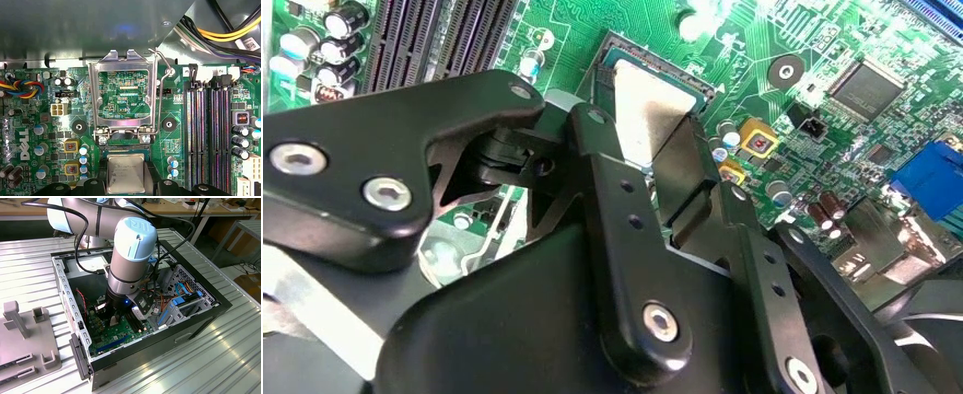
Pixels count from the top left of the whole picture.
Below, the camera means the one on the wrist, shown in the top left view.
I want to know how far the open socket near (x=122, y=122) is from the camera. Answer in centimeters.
16.2 centimeters
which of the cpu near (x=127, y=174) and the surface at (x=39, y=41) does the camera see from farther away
the cpu near (x=127, y=174)
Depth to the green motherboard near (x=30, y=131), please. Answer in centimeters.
16.0 centimeters
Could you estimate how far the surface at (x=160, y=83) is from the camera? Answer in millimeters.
157 millimeters
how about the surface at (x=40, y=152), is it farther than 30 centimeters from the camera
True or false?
false
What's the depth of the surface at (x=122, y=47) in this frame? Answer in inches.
5.5 inches
